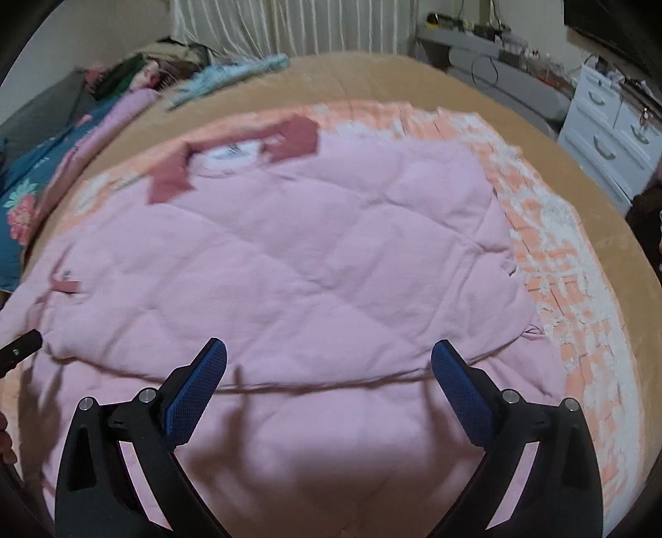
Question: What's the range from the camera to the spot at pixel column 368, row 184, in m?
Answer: 0.176 m

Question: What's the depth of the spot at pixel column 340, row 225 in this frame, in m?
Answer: 0.162 m

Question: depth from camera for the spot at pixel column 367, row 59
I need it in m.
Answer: 0.842 m

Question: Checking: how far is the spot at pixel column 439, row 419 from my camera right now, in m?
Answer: 0.117 m

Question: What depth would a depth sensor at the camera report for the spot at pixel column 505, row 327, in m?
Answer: 0.123 m

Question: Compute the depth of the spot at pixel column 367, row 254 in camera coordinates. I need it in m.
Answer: 0.149 m

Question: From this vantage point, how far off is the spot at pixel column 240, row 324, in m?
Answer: 0.134 m

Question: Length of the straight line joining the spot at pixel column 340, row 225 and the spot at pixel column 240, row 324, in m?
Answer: 0.086 m

